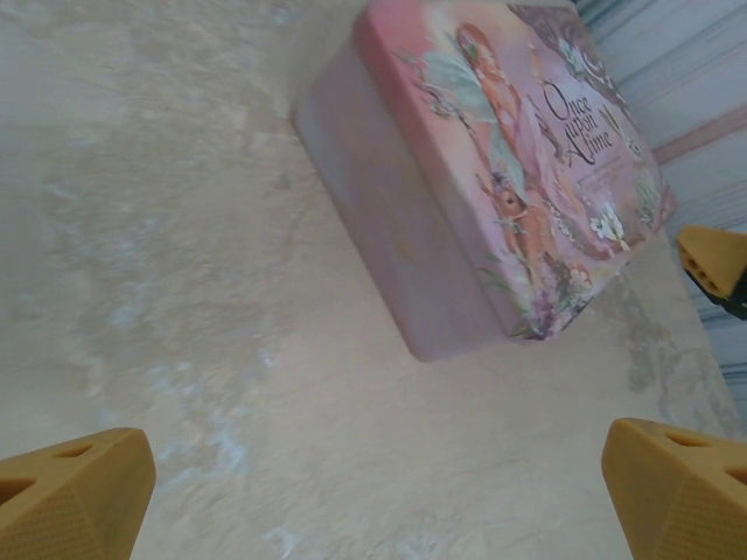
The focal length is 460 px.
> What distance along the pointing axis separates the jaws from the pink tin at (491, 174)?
approx. 14.5cm
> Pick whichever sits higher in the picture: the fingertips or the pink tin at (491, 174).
the pink tin at (491, 174)
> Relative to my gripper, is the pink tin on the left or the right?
right
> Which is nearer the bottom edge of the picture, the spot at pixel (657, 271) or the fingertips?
the fingertips
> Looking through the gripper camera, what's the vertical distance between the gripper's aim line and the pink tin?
up 2.1cm
